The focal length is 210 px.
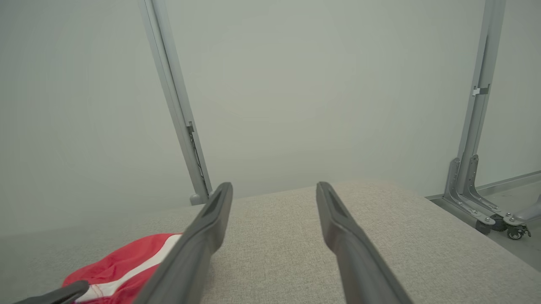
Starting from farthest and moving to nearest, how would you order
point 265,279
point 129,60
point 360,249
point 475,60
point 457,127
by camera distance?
1. point 457,127
2. point 475,60
3. point 129,60
4. point 265,279
5. point 360,249

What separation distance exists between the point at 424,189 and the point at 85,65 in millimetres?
1279

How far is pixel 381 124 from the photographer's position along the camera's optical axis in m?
0.737

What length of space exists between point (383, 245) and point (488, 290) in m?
0.104

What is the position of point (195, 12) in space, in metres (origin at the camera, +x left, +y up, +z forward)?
(0.212, 0.440, 0.574)

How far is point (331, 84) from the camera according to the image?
26.53 inches

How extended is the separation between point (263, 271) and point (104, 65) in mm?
733

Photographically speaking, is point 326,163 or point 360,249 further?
point 326,163

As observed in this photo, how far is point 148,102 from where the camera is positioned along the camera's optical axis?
0.649m

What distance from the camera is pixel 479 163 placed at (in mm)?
779

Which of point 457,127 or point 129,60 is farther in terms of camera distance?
point 457,127

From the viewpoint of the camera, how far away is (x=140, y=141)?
68.9 centimetres

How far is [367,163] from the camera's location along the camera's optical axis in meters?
0.792

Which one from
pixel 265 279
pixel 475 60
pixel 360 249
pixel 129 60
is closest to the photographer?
pixel 360 249

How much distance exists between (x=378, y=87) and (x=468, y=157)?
0.449 metres

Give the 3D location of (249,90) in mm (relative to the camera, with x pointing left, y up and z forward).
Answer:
(69, 250, 663)

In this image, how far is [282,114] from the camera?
69.8 cm

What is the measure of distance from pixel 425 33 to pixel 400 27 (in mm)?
92

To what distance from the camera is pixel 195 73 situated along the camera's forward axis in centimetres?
63.3

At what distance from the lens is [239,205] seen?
1.379 ft

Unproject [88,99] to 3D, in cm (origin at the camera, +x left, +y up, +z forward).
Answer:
(56.0, 21.5, 62.3)

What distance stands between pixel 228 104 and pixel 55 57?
1.672 ft

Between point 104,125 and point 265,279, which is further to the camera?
point 104,125
